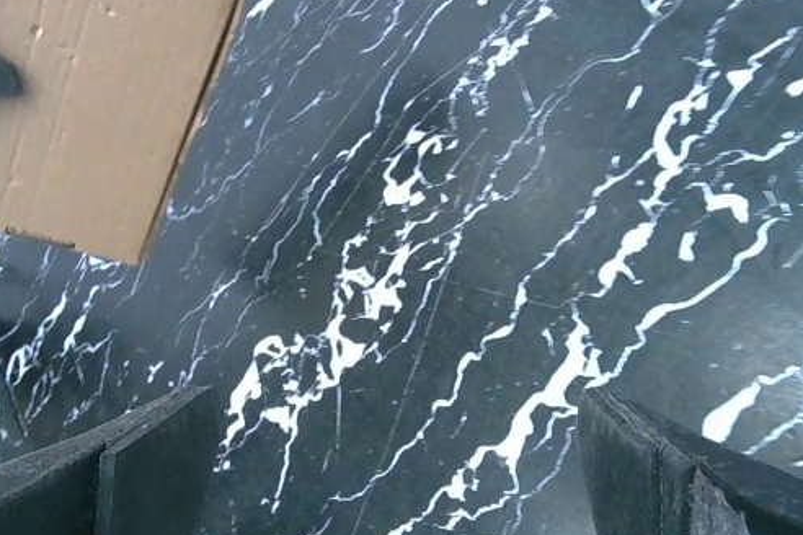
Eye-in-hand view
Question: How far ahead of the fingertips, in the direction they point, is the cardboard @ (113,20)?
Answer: approx. 18.6cm

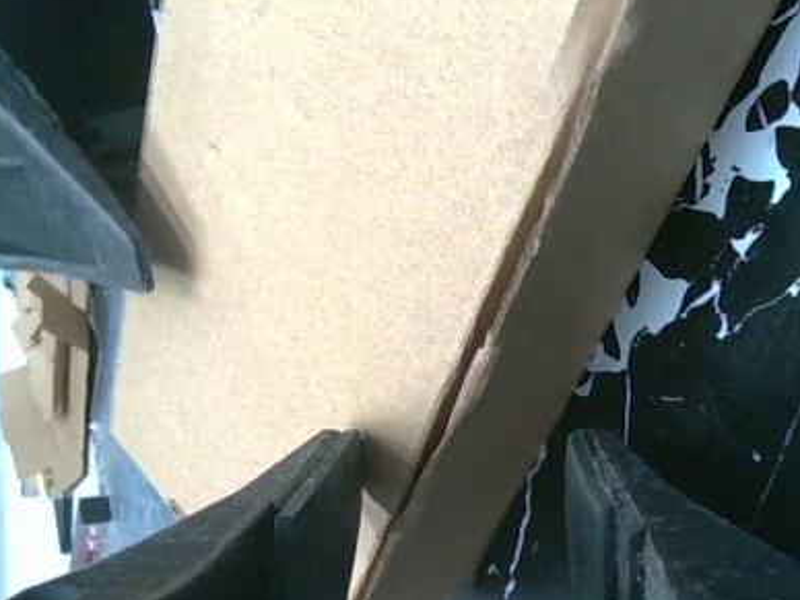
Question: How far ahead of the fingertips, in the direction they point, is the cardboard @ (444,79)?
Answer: approx. 2.7cm

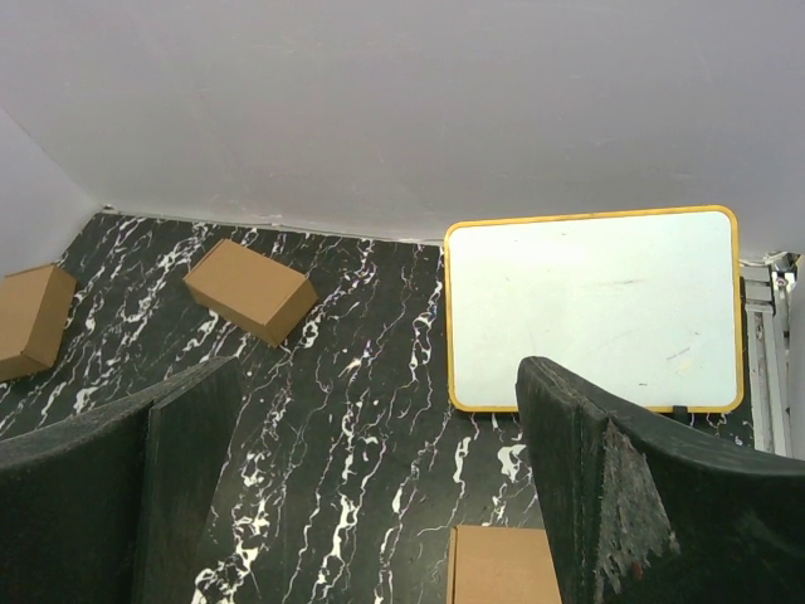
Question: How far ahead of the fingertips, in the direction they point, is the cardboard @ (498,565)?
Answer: approx. 2.2cm

